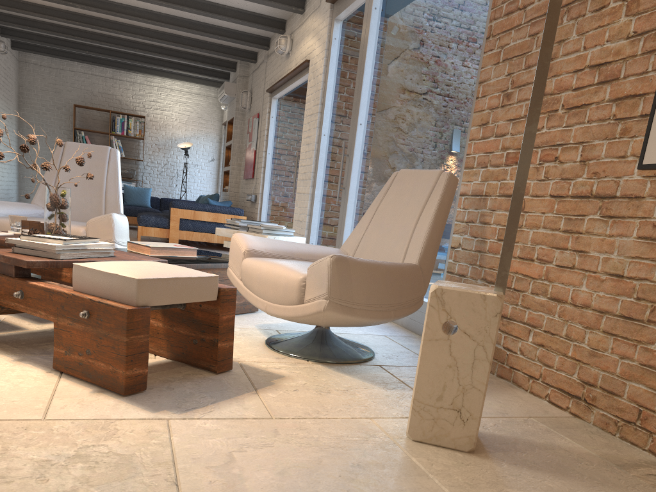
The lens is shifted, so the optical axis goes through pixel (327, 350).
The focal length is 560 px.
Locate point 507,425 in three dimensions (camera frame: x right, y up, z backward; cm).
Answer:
(68, -29, -211)

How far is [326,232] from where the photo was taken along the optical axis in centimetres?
568

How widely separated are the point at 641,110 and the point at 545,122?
0.53 metres

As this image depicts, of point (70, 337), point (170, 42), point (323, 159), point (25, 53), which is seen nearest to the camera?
point (70, 337)

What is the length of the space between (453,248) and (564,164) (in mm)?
898

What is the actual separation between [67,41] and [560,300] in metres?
10.2

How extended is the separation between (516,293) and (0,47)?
9.68 meters

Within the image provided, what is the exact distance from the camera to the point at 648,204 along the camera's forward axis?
6.66ft

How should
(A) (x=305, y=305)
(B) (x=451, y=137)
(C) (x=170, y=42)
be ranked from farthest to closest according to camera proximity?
(C) (x=170, y=42) → (B) (x=451, y=137) → (A) (x=305, y=305)

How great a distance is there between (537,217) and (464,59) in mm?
1417

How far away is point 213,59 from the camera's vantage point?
944 centimetres

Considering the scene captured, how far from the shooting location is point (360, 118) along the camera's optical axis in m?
4.82

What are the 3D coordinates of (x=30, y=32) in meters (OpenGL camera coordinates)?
(-4.93, 5.26, -9.25)

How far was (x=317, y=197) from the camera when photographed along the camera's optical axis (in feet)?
19.3

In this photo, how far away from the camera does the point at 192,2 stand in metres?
6.79

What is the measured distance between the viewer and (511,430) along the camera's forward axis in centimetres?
206

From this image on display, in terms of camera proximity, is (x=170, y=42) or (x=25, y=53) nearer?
(x=170, y=42)

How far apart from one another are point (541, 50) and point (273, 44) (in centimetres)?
714

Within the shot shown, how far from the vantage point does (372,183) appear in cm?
462

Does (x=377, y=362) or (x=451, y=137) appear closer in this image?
(x=377, y=362)

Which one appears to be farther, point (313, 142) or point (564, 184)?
point (313, 142)

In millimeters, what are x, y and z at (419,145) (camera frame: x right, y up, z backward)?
(635, 1423, -3887)

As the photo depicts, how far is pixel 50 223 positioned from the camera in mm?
2740
